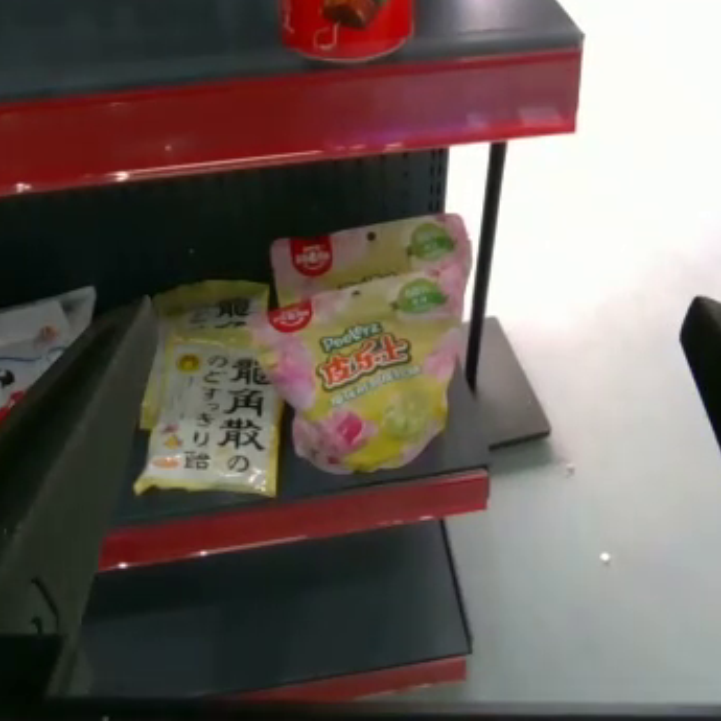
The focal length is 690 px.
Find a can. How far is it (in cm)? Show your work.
Location: (345, 3)
Edge pixels: (283, 15), (412, 15)
Span in pixels = 412 − 283 = 129 px
Actual span ≈ 5.9 cm
Distance = focal length × actual span / span in pixels = 690 × 5.9 / 129 = 31.6 cm
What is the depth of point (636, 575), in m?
1.181
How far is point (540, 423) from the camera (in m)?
1.319
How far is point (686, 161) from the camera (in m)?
1.812
